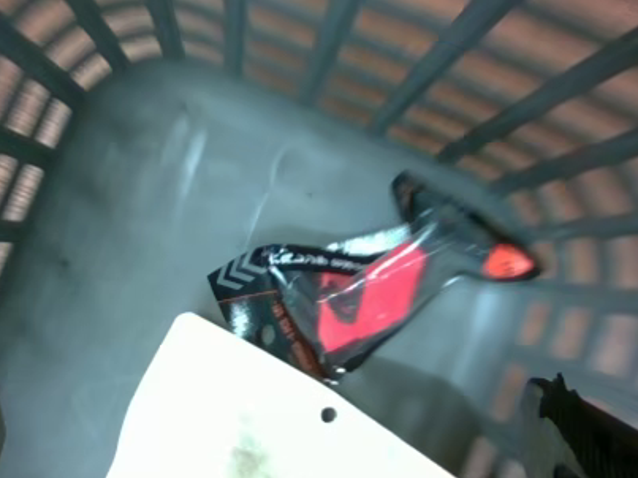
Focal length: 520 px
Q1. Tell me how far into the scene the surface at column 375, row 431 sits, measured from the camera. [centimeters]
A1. 23cm

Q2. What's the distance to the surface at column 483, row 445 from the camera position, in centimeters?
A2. 25cm

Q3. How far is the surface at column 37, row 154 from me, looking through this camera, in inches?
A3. 8in

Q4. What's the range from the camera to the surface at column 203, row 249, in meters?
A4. 0.25m

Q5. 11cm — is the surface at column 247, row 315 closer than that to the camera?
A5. No

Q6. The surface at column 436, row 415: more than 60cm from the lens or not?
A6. No

